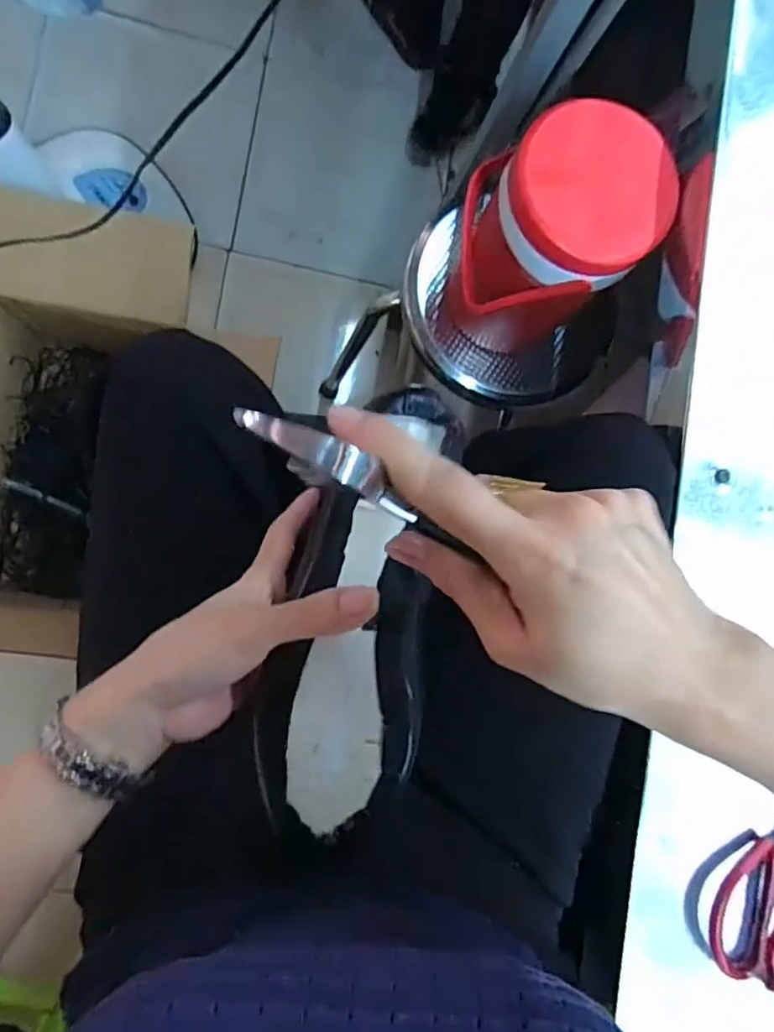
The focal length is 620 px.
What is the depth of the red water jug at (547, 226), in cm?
63.3
